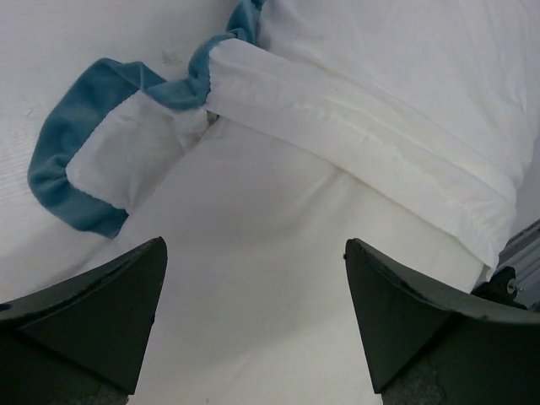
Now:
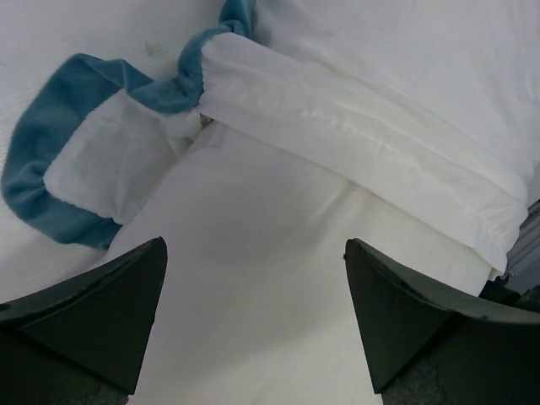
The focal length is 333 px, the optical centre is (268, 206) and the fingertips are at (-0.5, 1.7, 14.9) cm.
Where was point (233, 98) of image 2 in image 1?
[235, 95]
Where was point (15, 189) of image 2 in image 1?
[40, 178]
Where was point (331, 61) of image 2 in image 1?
[321, 61]
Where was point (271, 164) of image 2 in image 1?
[268, 154]
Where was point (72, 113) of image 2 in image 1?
[95, 112]
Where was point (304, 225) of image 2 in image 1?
[294, 212]
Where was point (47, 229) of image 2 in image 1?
[67, 216]
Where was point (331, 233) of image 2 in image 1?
[319, 219]
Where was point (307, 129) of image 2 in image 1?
[299, 120]
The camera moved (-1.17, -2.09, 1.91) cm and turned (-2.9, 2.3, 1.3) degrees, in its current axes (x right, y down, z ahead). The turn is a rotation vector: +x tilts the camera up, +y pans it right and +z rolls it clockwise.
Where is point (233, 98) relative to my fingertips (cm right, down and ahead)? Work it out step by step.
In image 1: (235, 95)
Lens distortion: small
With the camera's turn undone = (235, 95) rotated by (2.9, -2.3, -1.3) degrees = (218, 76)
Disparity in y = 76 - 98 = -22 px
Pixels from centre = 76 - 206 = -130 px
Depth = (focal length * move down - pixels from centre * move ahead) / disparity = (333 * (-2.09) - (-130) * 1.91) / (-22) = (-695.97 - (-248.3)) / (-22) = -447.67 / (-22) = 20.3 cm
Right of the camera = (x - centre x) * depth / focal length = (233 - 268) * 20.3 / 333 = -2.1 cm
Down from the camera = (y - centre y) * depth / focal length = (98 - 206) * 20.3 / 333 = -6.6 cm
From the fingertips = (right, down, depth) - fingertips = (-2.1, -6.6, 20.3) - (-0.5, 1.7, 14.9) = (-1.6, -8.3, 5.4) cm
If I closed now, would that point be between the fingertips? no
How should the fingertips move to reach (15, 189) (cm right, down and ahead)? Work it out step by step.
In image 1: (40, 178)
Lens distortion: small
With the camera's turn undone = (40, 178) rotated by (2.9, -2.3, -1.3) degrees = (18, 165)
Disparity in y = 165 - 189 = -24 px
Pixels from centre = 165 - 206 = -41 px
Depth = (focal length * move down - pixels from centre * move ahead) / disparity = (333 * (-2.09) - (-41) * 1.91) / (-24) = (-695.97 - (-78.31)) / (-24) = -617.66 / (-24) = 25.7 cm
Right of the camera ~ -19.8 cm
Down from the camera ~ -1.3 cm
From the fingertips = (right, down, depth) - fingertips = (-19.8, -1.3, 25.7) - (-0.5, 1.7, 14.9) = (-19.3, -3.0, 10.8) cm
If I closed now, would that point be between the fingertips? no
